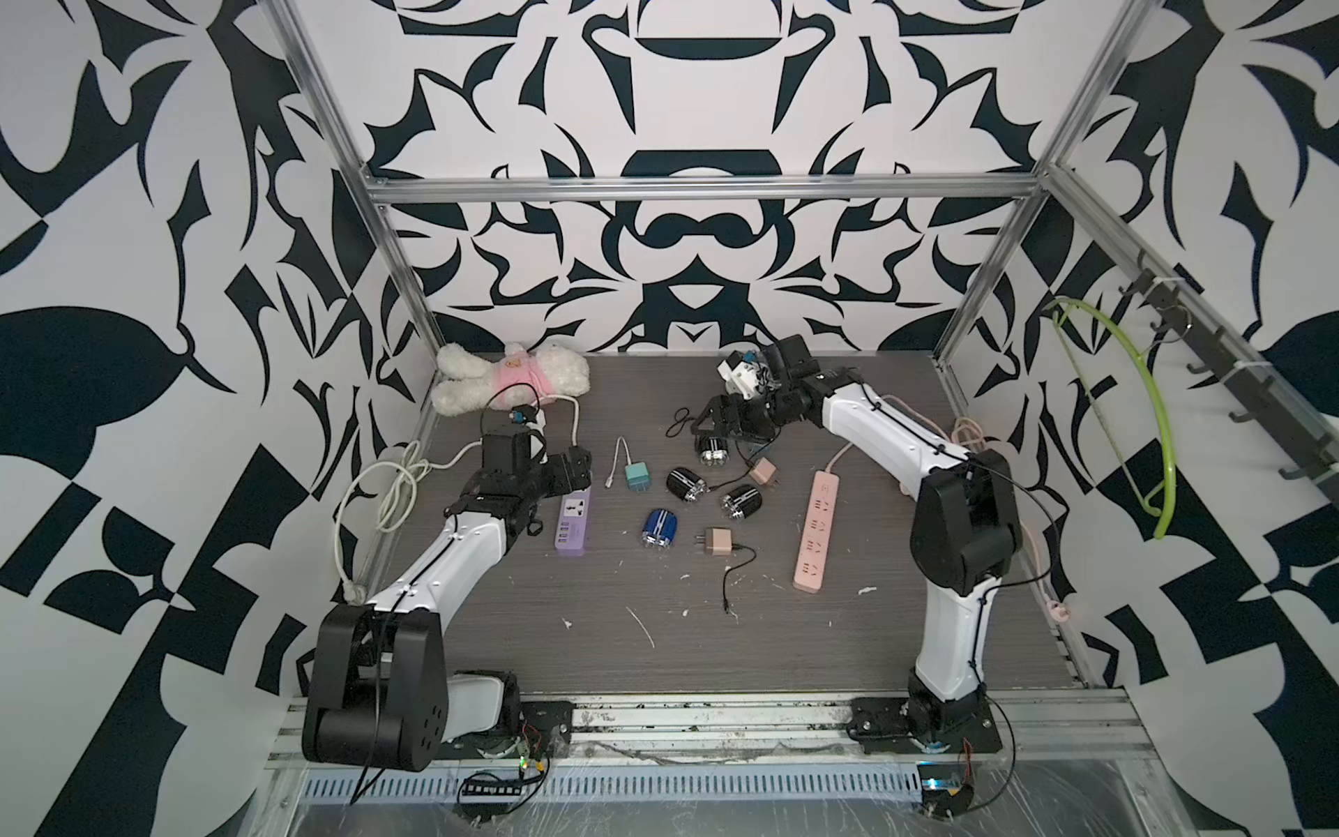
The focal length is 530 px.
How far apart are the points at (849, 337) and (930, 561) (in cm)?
77.1
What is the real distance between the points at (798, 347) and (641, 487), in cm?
40.5
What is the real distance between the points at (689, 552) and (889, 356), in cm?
68.9
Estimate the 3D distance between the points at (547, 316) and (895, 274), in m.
0.757
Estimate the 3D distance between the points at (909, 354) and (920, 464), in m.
0.804
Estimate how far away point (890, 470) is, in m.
0.605
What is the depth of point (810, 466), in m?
1.028
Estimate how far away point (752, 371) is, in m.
0.857
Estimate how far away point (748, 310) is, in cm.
117.6
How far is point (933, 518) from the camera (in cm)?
52.5
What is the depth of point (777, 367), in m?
0.774
